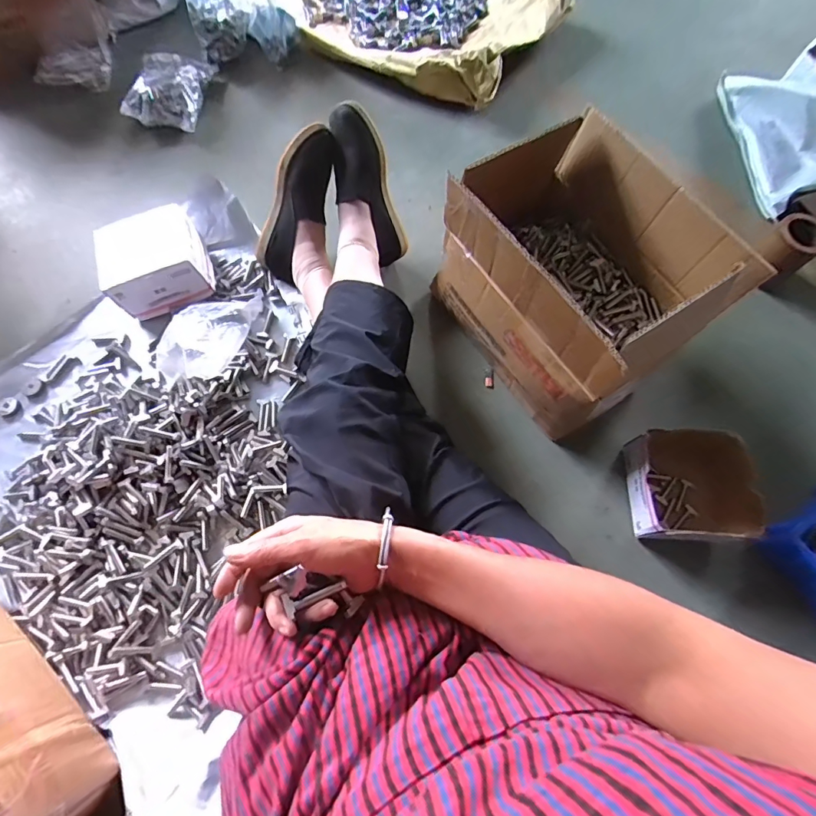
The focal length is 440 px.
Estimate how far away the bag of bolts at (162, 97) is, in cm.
92.2
